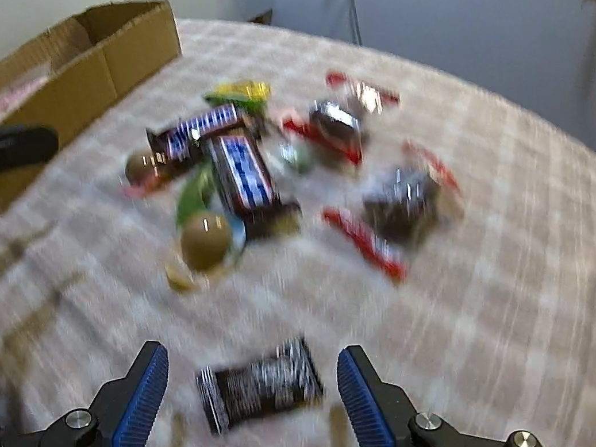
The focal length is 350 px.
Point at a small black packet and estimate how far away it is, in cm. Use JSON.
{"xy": [280, 381], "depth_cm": 14.1}
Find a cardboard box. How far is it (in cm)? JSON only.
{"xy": [102, 51], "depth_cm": 23.9}
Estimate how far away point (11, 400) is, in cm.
15.1
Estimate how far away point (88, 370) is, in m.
0.16
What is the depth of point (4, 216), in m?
0.23
